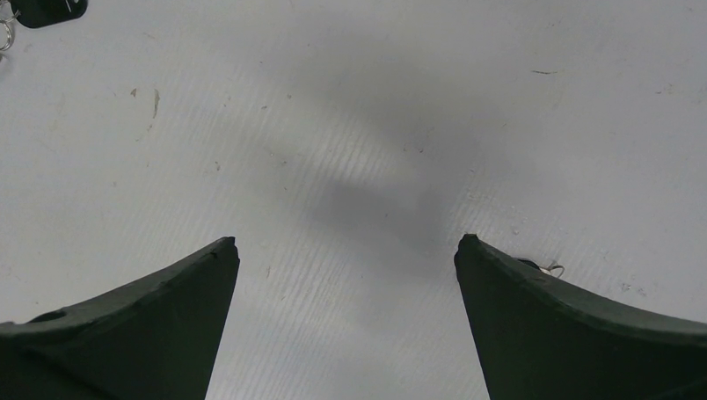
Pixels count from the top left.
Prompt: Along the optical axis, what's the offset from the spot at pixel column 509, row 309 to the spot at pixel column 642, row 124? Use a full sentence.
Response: The additional distance from the camera to the spot at pixel column 642, row 124, beyond the spot at pixel column 509, row 309, is 10.9 cm.

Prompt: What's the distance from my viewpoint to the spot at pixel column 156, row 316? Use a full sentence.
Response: The distance from the camera to the spot at pixel column 156, row 316 comes out to 8.6 cm.

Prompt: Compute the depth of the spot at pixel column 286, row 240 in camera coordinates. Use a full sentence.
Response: The spot at pixel column 286, row 240 is at a depth of 23.7 cm.

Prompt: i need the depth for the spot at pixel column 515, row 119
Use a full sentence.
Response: The estimated depth of the spot at pixel column 515, row 119 from the camera is 21.7 cm.

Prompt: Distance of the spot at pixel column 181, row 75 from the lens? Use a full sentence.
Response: The spot at pixel column 181, row 75 is at a depth of 23.3 cm.

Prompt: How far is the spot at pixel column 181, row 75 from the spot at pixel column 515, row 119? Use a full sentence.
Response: The distance of the spot at pixel column 181, row 75 from the spot at pixel column 515, row 119 is about 20.3 cm.

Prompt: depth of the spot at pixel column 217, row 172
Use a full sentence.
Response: Seen from the camera, the spot at pixel column 217, row 172 lies at a depth of 23.7 cm.

